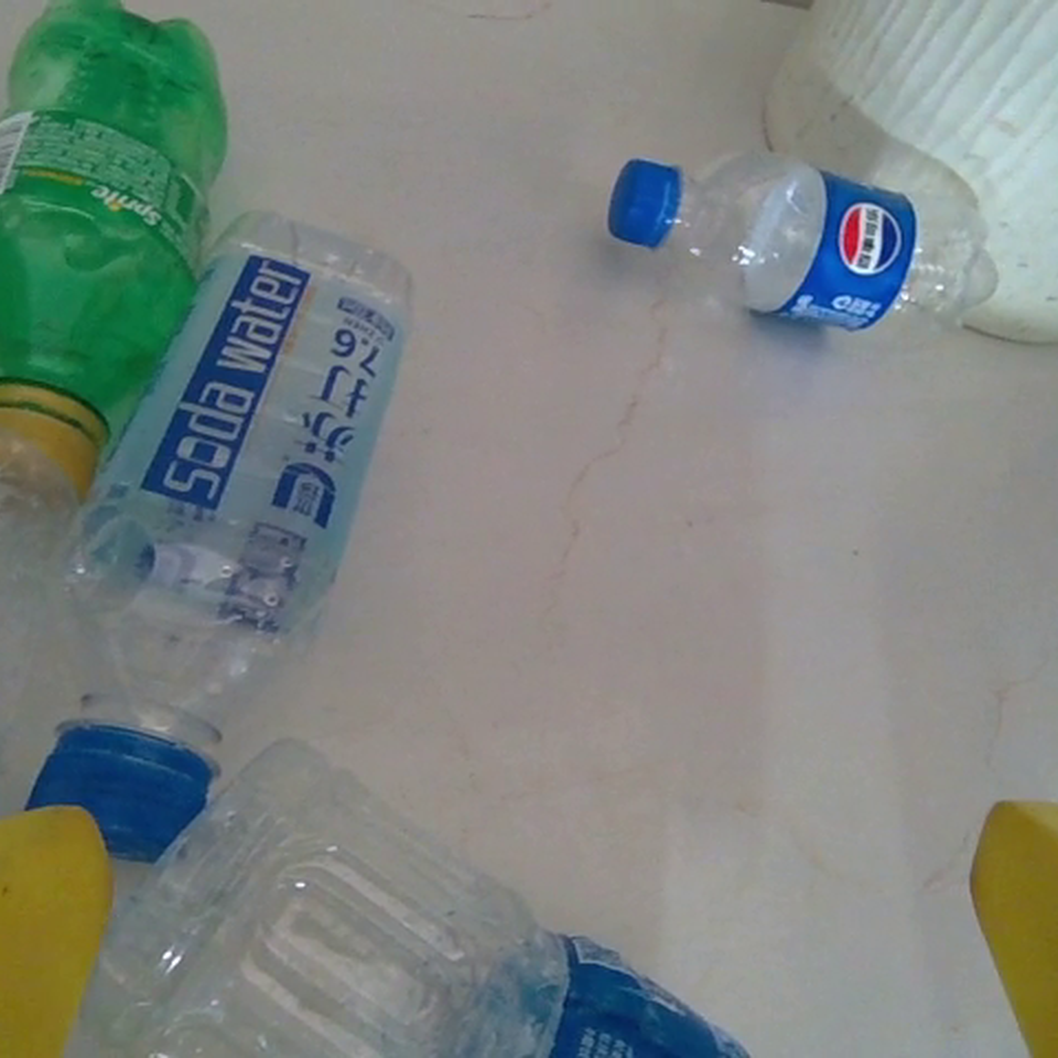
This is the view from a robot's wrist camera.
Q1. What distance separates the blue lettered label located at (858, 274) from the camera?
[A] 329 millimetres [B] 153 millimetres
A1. A

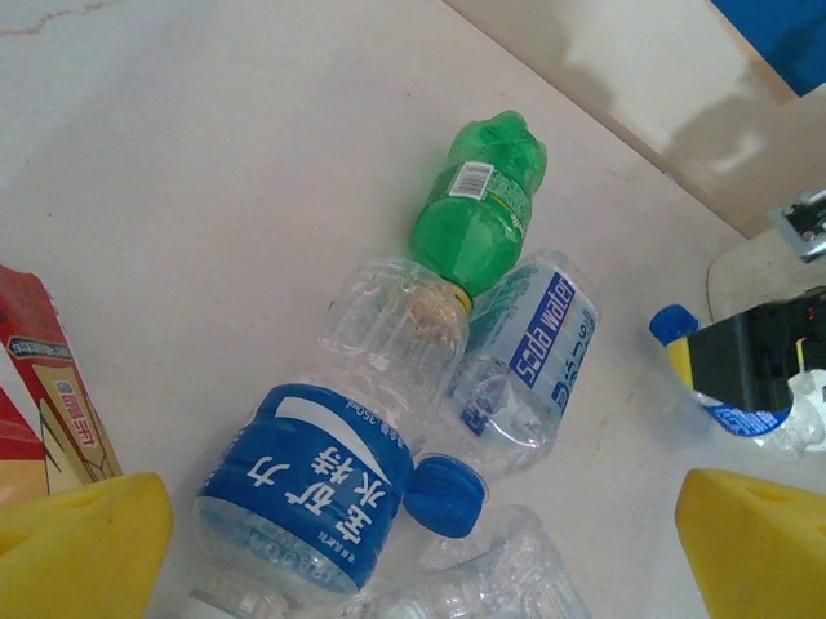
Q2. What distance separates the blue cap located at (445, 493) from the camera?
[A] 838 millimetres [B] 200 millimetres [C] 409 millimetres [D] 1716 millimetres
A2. B

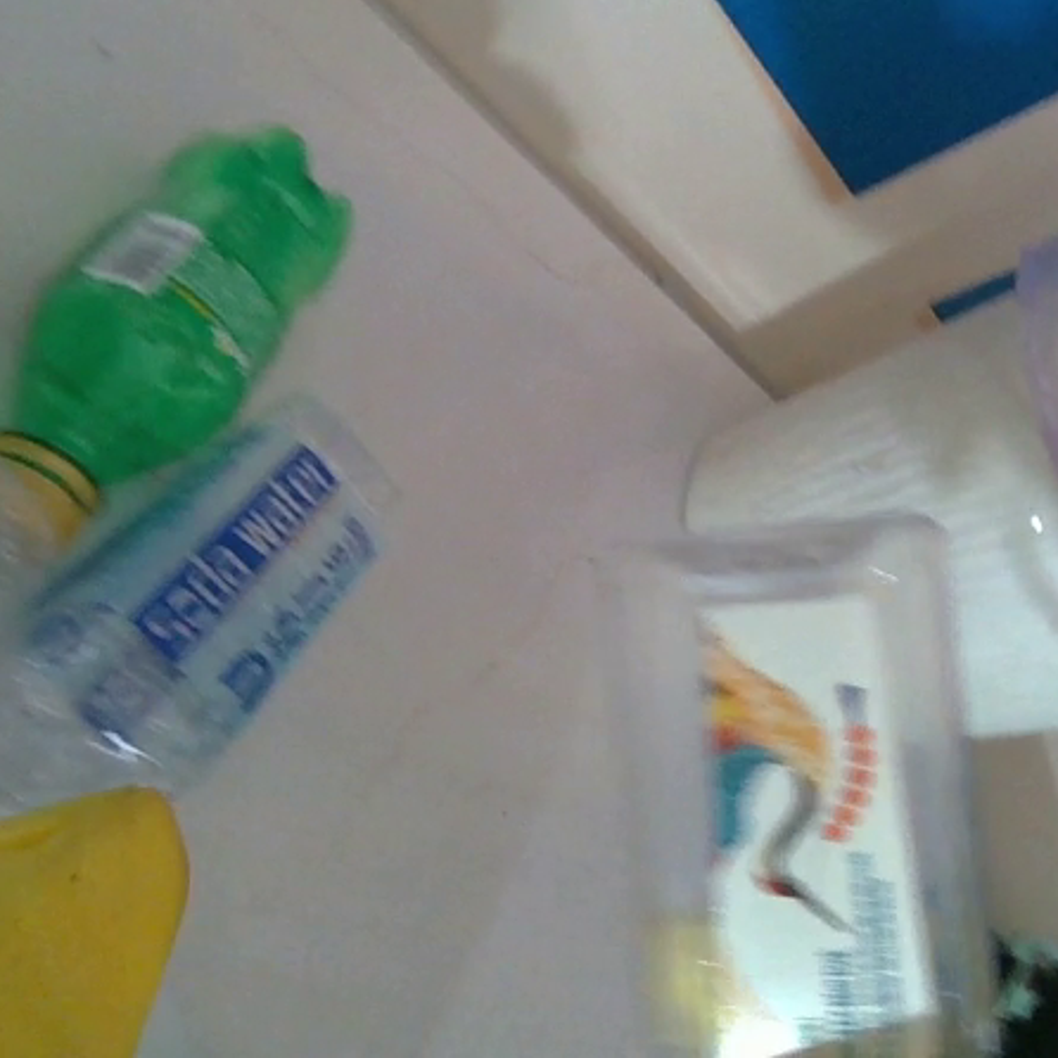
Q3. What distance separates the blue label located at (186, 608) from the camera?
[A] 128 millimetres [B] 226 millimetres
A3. B

